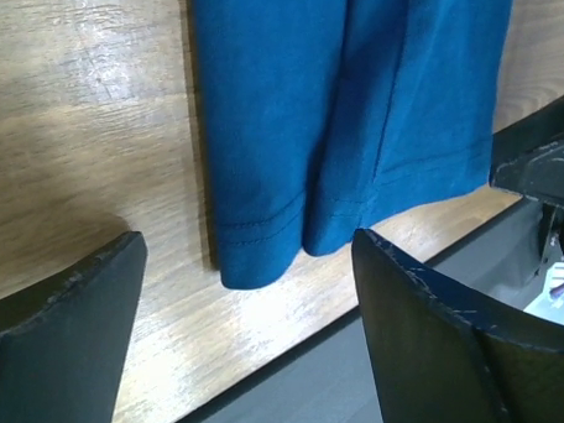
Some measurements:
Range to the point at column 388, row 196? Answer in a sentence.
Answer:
Seen from the camera, the point at column 388, row 196 lies at a depth of 22.0 centimeters.
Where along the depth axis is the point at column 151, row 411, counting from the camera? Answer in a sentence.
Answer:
Measured from the camera, the point at column 151, row 411 is 18.4 centimeters away.
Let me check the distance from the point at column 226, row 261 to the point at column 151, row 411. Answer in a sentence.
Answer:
The real-world distance between the point at column 226, row 261 and the point at column 151, row 411 is approximately 6.7 centimeters.
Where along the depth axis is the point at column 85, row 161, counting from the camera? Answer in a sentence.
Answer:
The point at column 85, row 161 has a depth from the camera of 13.0 centimeters.
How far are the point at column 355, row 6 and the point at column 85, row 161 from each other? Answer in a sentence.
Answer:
The real-world distance between the point at column 355, row 6 and the point at column 85, row 161 is approximately 10.6 centimeters.
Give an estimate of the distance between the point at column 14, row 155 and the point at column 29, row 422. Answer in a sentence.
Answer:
The straight-line distance between the point at column 14, row 155 and the point at column 29, row 422 is 6.9 centimeters.
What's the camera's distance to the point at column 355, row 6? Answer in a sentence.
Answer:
From the look of it, the point at column 355, row 6 is 16.8 centimeters from the camera.
